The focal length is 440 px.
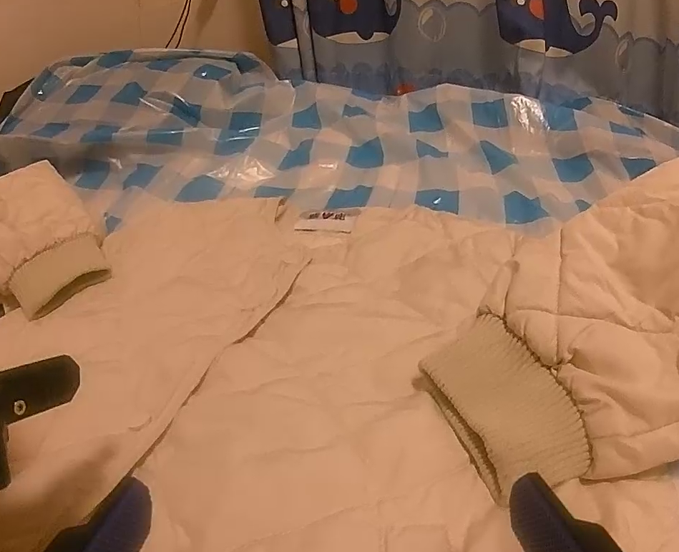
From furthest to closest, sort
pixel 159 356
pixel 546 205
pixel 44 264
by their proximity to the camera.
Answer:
pixel 546 205
pixel 44 264
pixel 159 356

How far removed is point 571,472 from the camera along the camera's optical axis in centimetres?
18.4

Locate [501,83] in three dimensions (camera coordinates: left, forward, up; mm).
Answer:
(-335, 833, 420)

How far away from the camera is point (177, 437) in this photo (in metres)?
0.232

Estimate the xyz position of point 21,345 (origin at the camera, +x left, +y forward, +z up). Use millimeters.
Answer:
(290, 326, -49)

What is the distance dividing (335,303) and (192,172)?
0.414 m

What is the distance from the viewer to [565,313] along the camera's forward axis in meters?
0.208

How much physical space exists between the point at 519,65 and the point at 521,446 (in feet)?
2.606

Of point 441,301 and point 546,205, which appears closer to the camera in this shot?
point 441,301

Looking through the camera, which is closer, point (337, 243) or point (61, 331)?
point (61, 331)

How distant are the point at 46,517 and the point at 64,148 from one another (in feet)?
2.146

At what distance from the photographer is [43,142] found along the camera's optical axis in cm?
61.7

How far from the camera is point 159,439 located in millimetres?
229

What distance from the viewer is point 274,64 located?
942mm

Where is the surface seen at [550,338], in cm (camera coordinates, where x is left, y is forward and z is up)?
(-10.8, 20.7, -2.8)

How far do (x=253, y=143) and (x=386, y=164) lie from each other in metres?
0.228

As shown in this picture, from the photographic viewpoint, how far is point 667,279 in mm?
188

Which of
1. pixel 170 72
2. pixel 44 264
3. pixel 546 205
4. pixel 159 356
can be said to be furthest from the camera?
pixel 170 72

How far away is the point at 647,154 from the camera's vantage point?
517mm

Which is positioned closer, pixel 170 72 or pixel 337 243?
pixel 337 243

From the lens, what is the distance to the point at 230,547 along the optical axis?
0.568 feet

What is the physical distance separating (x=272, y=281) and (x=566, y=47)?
0.773 m

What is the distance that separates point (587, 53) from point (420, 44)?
0.353m
